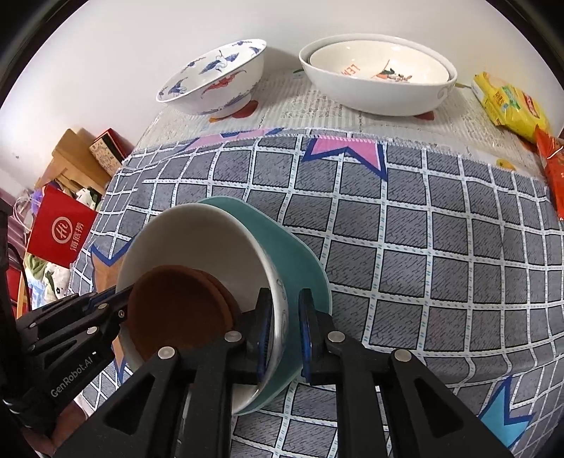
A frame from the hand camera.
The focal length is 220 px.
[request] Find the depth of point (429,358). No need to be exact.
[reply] That's 11cm.
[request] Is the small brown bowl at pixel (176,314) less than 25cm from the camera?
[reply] Yes
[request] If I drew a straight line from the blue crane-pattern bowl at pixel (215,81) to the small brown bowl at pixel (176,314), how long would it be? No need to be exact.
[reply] Close to 24cm.
